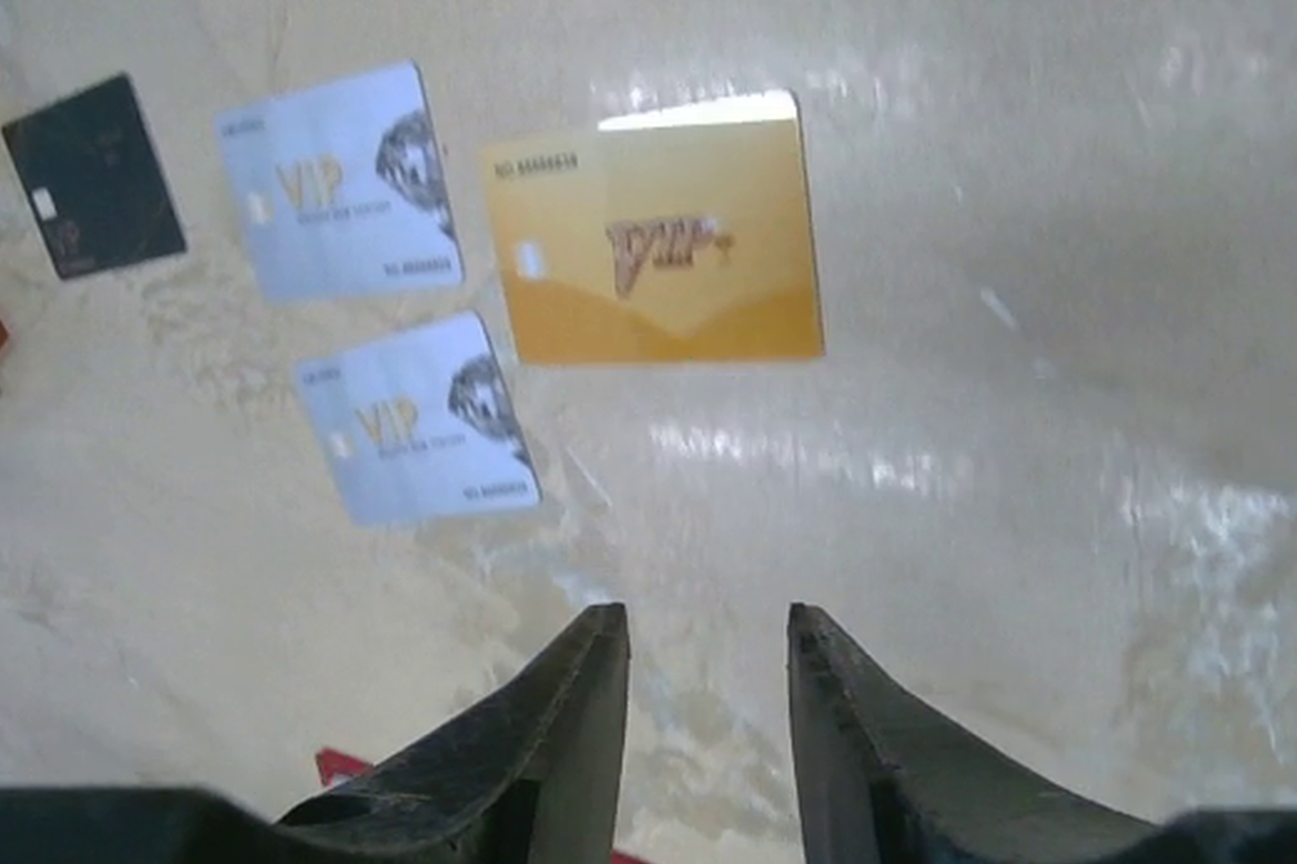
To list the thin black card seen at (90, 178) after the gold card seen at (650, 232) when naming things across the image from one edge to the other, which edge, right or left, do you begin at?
right
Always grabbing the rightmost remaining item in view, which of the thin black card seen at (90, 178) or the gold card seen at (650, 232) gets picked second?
the thin black card
